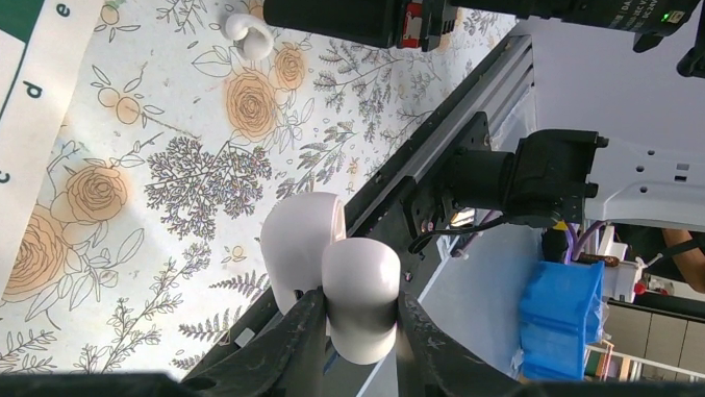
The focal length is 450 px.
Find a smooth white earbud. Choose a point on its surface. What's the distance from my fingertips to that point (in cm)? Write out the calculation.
Where the fingertips would meet: pixel (358, 300), depth ≈ 14.9 cm
Smooth white earbud: pixel (257, 46), depth ≈ 27.2 cm
Forward = object depth - fingertip depth = 27.2 - 14.9 = 12.3 cm
Right of the fingertips ≈ -6.4 cm
Down from the fingertips ≈ -13.9 cm
Distance = √(forward² + right² + down²) = √(12.3² + (-6.4)² + (-13.9)²) = 19.6 cm
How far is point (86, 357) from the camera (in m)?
0.216
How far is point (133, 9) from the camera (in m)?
0.210
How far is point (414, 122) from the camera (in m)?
0.432
